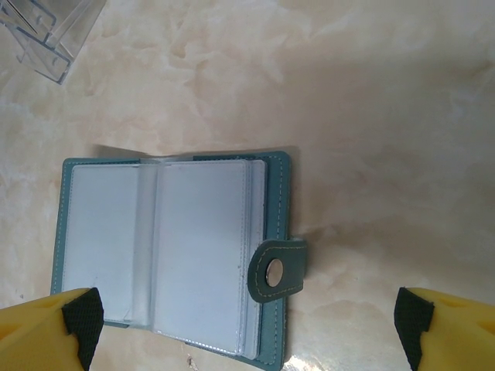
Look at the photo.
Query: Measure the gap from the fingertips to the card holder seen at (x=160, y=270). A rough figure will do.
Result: about 92mm
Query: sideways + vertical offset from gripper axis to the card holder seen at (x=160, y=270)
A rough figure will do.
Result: left by 49mm, then down by 43mm
